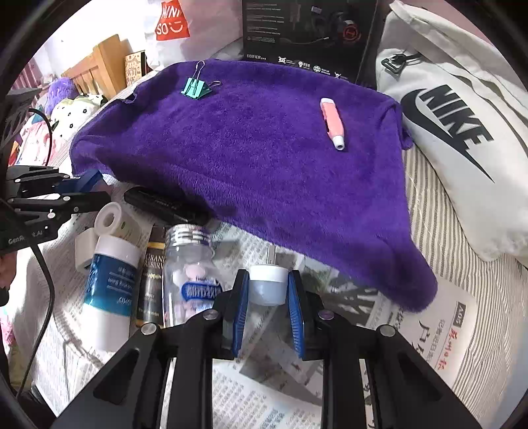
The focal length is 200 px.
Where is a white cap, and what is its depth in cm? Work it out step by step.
Position in the image: (268, 285)
Endpoints: (268, 263), (268, 306)
Apparent size = 306 − 263 = 43 px
Physical size ≈ 2.5 cm
Depth = focal length × physical size ÷ apparent size = 200 × 2.5 ÷ 43 = 11.6 cm
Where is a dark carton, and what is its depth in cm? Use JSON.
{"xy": [153, 274], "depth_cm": 11.7}
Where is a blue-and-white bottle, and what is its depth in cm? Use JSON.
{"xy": [111, 290], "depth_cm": 9.0}
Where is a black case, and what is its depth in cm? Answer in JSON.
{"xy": [161, 202], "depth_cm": 13.5}
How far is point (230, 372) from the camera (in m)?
0.101
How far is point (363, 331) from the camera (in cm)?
7.1
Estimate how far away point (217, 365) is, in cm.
10.2
